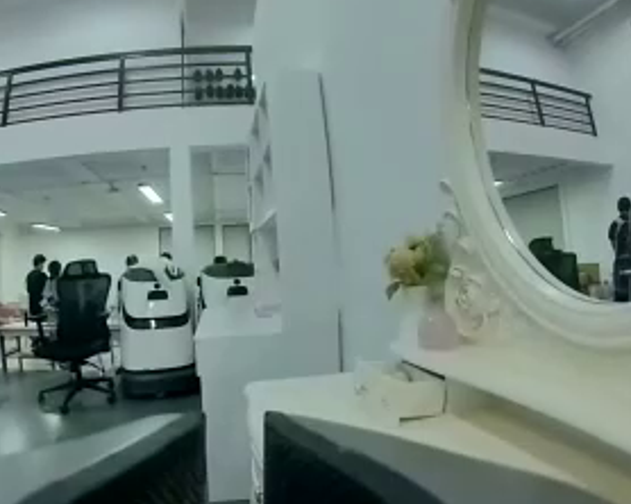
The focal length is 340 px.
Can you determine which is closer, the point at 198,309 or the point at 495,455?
the point at 495,455

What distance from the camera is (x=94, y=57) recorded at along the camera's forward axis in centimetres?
300.8

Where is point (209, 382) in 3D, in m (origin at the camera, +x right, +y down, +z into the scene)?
(-0.402, 0.524, 1.259)

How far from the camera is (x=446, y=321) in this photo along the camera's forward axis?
0.638 m

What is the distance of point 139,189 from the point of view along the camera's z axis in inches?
162.45

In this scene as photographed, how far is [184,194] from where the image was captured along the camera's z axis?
10.712ft

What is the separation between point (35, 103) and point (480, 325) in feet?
14.550

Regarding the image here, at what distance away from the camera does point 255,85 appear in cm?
355.9

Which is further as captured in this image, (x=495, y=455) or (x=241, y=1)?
(x=241, y=1)

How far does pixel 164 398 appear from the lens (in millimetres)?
2330

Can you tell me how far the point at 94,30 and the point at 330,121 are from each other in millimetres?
3653

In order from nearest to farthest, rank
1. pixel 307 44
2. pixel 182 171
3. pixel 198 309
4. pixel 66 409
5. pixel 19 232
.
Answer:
pixel 307 44 → pixel 66 409 → pixel 198 309 → pixel 182 171 → pixel 19 232

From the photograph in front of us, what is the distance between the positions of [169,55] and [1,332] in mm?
3676

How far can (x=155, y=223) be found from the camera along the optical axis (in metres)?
4.474

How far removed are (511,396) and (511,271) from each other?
204 mm

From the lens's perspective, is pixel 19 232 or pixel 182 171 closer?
pixel 182 171

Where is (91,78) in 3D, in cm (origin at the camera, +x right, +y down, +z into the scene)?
(-242.0, -200.0, 304.1)

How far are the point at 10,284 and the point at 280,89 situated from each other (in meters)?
4.926

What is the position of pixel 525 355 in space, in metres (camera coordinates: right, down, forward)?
(0.334, 0.158, 0.510)

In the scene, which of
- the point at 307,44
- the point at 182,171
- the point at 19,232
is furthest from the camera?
the point at 19,232

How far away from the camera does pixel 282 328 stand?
1349mm

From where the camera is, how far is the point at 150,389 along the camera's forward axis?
7.514 feet

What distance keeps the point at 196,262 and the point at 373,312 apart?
8.251 feet
